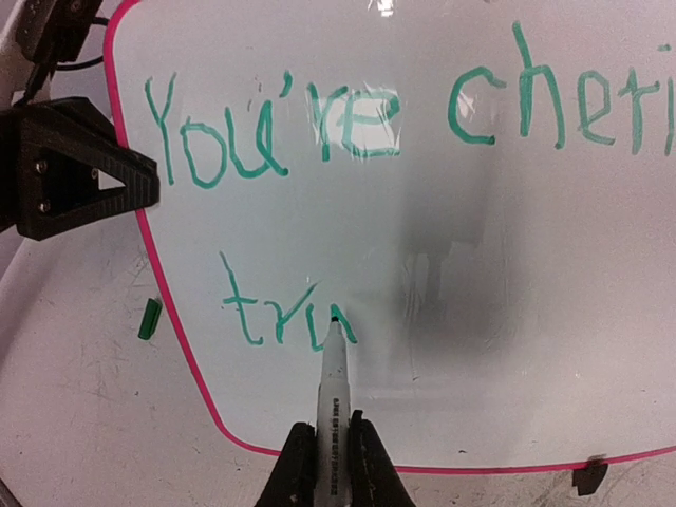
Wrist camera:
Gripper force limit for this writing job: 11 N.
**Please report the distance between the lens and pixel <49, 378>. In centimetres, please.**
32.6 cm

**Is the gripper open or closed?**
The gripper at the bottom is closed around the marker.

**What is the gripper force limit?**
11 N

**Do you think the point seen at <334, 386> or the whiteboard seen at <549, 317> is closer to the camera?**
The point seen at <334, 386>

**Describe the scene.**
A black gripper is holding a pale pen-like marker against a white board with a pink edge. Green handwriting is on the board, with a second line below the first that looks unfinished. A small green piece lies on the pale surface to the left of the board.

**Looking at this photo, what's the depth of pixel <600, 219>, in centimetres?**
11.2 cm

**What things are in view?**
In view are a pink-edged whiteboard with green writing, a pale marker, black gripper parts, a small green cap and a small black piece at the board's lower edge.

